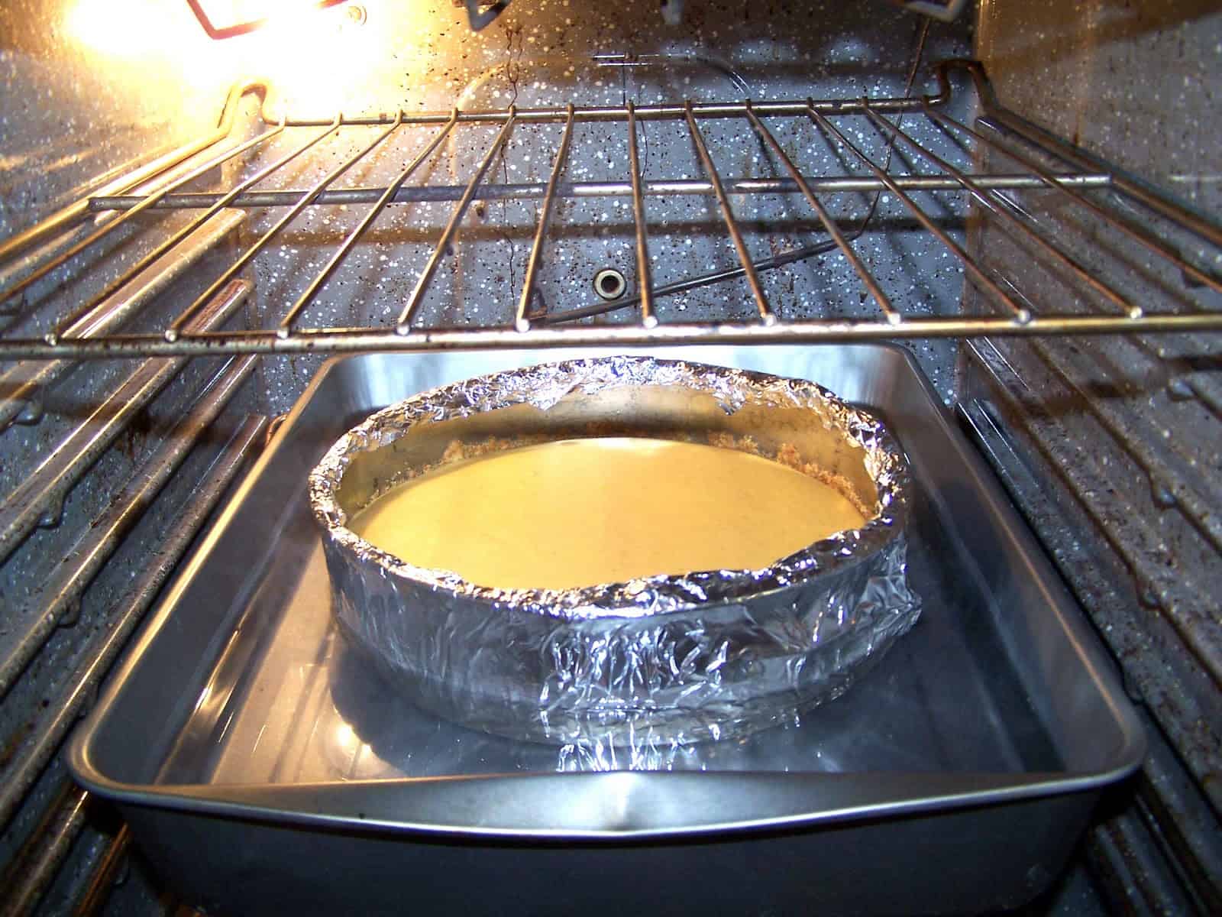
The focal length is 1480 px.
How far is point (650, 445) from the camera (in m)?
0.778
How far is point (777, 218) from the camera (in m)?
0.794
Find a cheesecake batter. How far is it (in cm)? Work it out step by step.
Pixel: (602, 515)
Edges: (350, 526), (855, 507)
Span in pixels = sqrt((855 - 350)^2 + (526 - 507)^2) = 505 px
Actual span ≈ 24.4 cm
Depth = focal length * actual span / span in pixels = 1480 * 24.4 / 505 = 71.5 cm
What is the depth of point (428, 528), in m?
0.704
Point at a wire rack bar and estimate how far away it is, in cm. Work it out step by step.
Pixel: (574, 189)
Edges: (91, 203), (1110, 181)
Span in pixels = sqrt((1110 - 91)^2 + (203 - 181)^2) = 1019 px
Actual span ≈ 48.7 cm
Depth = focal length * actual span / span in pixels = 1480 * 48.7 / 1019 = 70.7 cm
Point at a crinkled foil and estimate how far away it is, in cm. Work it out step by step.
Pixel: (641, 621)
Edges: (329, 562), (901, 568)
Span in pixels = sqrt((901 - 329)^2 + (568 - 562)^2) = 572 px
Actual span ≈ 23.0 cm
Depth = focal length * actual span / span in pixels = 1480 * 23.0 / 572 = 59.5 cm
